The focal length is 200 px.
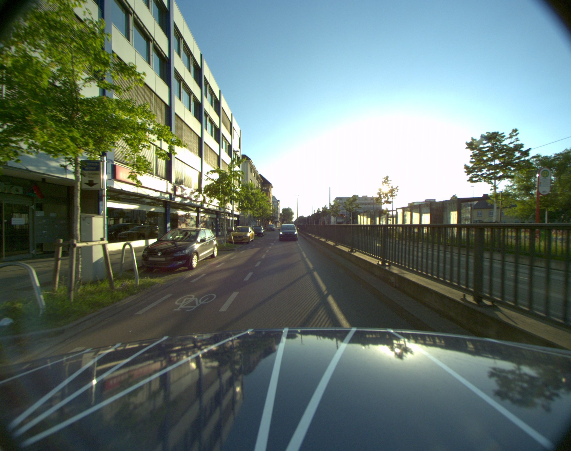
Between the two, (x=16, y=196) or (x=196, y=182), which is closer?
(x=16, y=196)

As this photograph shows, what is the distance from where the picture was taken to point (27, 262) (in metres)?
7.77

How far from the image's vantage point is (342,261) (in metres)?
7.91

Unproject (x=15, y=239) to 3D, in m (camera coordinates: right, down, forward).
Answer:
(-13.34, 0.58, 9.85)

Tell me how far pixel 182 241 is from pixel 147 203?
808 centimetres

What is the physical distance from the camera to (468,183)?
31.2ft

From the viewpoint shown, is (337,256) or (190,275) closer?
(190,275)

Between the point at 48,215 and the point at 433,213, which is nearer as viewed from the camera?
the point at 48,215

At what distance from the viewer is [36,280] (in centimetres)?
554

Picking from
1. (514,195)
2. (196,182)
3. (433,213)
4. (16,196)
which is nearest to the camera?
(16,196)

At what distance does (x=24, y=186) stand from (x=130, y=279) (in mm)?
7735

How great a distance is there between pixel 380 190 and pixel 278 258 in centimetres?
1308

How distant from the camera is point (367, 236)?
19.3 feet

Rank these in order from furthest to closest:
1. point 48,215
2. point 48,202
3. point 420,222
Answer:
1. point 420,222
2. point 48,215
3. point 48,202

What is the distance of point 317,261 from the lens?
8884 millimetres

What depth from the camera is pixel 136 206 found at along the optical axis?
1164 cm

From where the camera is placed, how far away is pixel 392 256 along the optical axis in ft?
14.8

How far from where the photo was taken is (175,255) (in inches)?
258

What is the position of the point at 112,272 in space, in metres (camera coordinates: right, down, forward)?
(-5.71, 1.47, 6.56)

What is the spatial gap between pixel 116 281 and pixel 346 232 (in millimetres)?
7539

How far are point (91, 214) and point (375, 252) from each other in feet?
39.6

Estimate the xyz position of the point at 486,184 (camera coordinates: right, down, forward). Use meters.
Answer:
(9.14, -1.99, 9.16)

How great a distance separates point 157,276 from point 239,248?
7.16 m
